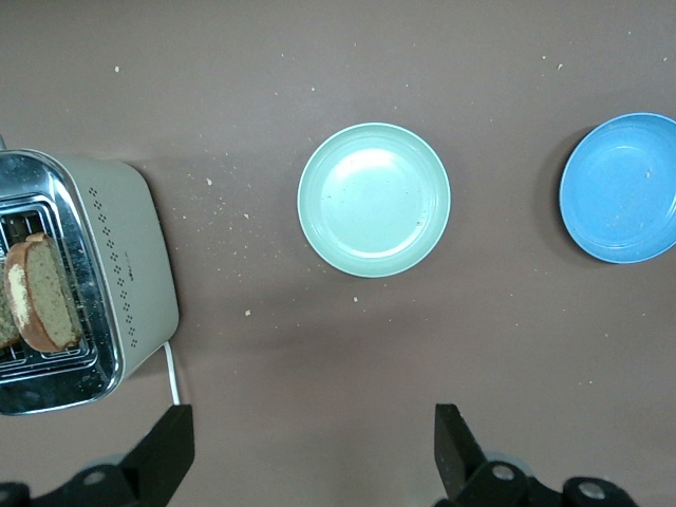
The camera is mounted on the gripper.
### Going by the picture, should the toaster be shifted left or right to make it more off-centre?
Left.

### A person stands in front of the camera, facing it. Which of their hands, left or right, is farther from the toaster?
Left.

